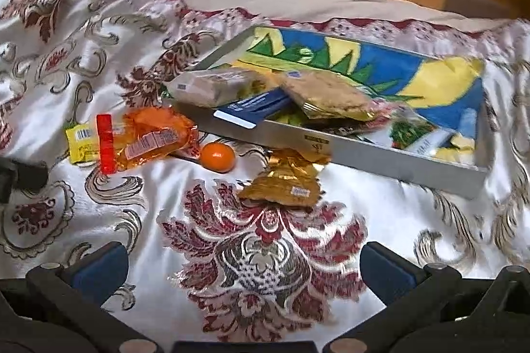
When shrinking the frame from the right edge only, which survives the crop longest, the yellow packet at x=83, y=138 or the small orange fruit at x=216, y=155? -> the yellow packet
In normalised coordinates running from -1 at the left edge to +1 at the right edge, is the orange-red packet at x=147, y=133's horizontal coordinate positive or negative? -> negative
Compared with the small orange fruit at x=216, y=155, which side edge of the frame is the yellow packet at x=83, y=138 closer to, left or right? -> left
